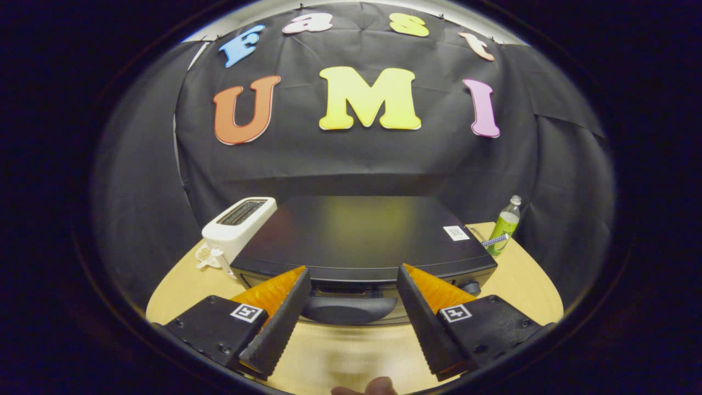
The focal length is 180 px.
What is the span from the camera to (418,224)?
248 millimetres

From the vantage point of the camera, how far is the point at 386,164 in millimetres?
571

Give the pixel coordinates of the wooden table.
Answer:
(526, 280)

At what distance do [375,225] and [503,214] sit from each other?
350 mm

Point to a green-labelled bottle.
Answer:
(504, 226)

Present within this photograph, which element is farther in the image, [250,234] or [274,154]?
[274,154]

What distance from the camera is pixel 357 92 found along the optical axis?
0.499m

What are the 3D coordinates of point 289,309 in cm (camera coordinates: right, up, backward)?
(-4.1, -7.7, -8.2)

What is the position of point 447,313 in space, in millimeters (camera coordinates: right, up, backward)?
(46, -65, -60)

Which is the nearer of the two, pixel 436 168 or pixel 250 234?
pixel 250 234

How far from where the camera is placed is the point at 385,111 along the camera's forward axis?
1.711ft

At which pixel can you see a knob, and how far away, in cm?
[470, 287], 14.8 cm

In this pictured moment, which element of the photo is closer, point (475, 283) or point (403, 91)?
point (475, 283)

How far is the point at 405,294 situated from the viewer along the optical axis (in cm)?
11.2

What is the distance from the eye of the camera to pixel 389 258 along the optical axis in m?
0.181

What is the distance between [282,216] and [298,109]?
1.481 ft

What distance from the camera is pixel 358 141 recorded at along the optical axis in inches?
21.59

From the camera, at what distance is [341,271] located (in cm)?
16.2

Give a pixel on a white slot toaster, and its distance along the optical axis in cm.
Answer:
(238, 226), 27.2 cm

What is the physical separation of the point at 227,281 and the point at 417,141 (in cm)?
74.1

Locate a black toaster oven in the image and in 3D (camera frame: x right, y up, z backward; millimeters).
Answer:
[362, 236], at (8, -54, -225)

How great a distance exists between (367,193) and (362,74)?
1.661 feet
